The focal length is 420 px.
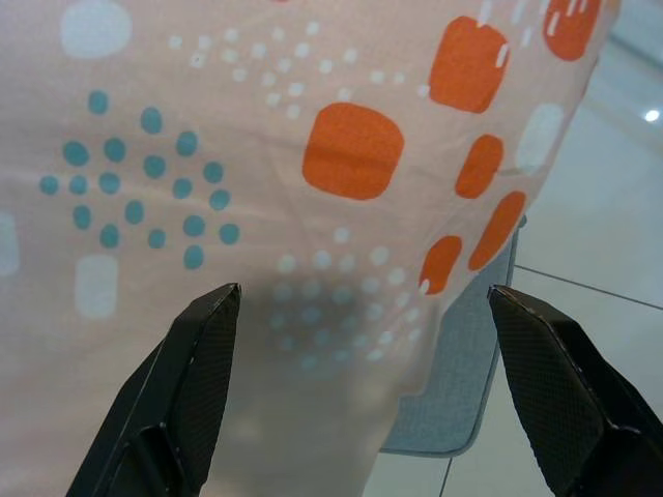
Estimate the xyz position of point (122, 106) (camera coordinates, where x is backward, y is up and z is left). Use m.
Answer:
(-0.137, 0.045, 0.070)

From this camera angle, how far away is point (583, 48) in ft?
0.605

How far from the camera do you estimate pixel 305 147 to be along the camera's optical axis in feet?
0.491

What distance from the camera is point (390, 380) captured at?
20.7 centimetres

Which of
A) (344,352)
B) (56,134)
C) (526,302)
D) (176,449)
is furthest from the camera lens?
(344,352)

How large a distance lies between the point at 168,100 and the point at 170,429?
10.9 centimetres

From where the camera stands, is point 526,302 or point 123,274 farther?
point 123,274

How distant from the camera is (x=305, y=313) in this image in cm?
17.3

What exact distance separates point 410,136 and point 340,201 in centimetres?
3.6

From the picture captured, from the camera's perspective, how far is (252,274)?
16.1 centimetres

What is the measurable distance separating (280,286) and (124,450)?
0.104m

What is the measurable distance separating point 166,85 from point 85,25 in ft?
0.096

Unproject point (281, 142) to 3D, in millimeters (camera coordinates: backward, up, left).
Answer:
(-147, 36, 18)

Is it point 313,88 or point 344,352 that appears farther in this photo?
point 344,352

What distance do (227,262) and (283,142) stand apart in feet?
0.162

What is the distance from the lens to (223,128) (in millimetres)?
143

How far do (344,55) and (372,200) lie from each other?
0.174 feet

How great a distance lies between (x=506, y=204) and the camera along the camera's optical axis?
0.644 ft

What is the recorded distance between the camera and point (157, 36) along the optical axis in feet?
0.436

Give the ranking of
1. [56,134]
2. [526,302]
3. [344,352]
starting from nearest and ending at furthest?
[526,302] < [56,134] < [344,352]

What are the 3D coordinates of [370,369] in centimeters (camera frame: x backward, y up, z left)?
(-19.8, -6.0, -1.8)

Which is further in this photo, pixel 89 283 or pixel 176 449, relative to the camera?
pixel 89 283

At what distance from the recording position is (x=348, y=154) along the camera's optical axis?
0.154 metres
